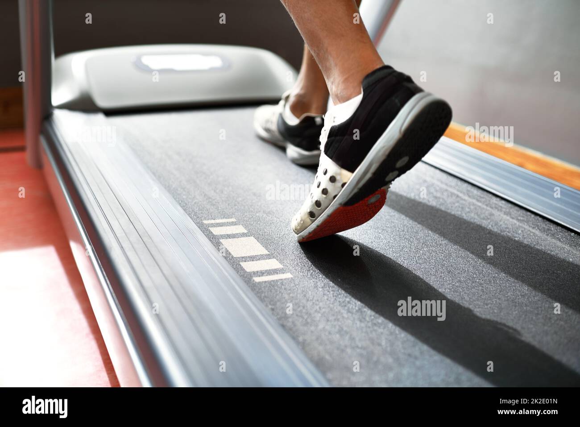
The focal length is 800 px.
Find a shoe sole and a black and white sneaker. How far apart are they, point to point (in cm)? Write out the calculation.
Shoe sole: at (384, 166), depth ≈ 107.1 cm
Black and white sneaker: at (369, 151), depth ≈ 108.2 cm
Gap in the image plane ≈ 2.9 cm
Depth gap = 108.2 − 107.1 = 1.1 cm
Straight-line distance = √(gap in the image plane² + depth gap²) = √(2.9² + 1.1²) = 3.1 cm
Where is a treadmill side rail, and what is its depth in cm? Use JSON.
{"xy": [168, 274], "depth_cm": 112.8}
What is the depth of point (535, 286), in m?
1.183
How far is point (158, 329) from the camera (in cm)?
100.7
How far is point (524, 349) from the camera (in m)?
1.024
